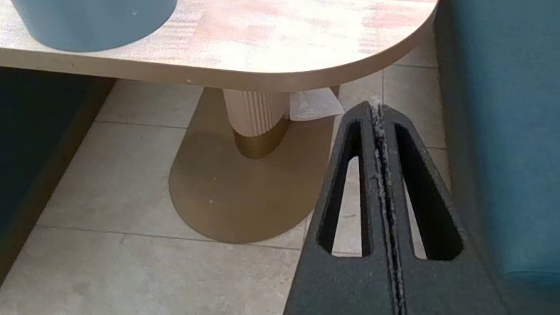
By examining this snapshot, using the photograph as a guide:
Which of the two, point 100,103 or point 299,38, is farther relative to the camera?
point 100,103

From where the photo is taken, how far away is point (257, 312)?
3.153 ft

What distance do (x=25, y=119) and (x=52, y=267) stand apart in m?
0.33

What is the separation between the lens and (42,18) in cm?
32.7

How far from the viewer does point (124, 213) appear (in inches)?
44.50

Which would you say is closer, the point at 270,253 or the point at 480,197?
the point at 480,197

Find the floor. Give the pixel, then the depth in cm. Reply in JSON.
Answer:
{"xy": [160, 279], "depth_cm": 102.3}

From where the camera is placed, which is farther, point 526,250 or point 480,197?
point 480,197

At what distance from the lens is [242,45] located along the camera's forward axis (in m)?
0.35

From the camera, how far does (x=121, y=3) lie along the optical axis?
0.34 metres

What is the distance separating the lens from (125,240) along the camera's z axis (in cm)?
108.6

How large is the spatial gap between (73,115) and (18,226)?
30.1 centimetres

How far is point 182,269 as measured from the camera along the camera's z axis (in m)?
1.03

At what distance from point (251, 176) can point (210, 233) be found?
179mm

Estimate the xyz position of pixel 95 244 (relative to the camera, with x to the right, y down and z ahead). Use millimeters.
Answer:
(-411, 194, 1085)

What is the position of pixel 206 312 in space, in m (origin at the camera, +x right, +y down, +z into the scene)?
(-0.149, 0.317, 0.972)

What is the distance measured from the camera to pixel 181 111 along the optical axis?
1316mm

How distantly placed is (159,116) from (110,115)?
136mm
